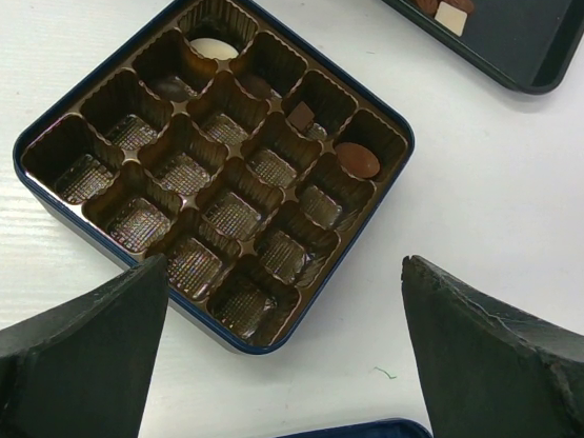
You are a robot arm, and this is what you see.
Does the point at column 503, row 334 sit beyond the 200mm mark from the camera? no
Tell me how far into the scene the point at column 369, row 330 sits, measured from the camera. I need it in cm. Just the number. 31.9
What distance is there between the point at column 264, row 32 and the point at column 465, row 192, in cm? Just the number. 20.2
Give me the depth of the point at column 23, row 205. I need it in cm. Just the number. 28.7
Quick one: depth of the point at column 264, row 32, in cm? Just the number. 30.4
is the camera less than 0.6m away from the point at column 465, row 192 yes
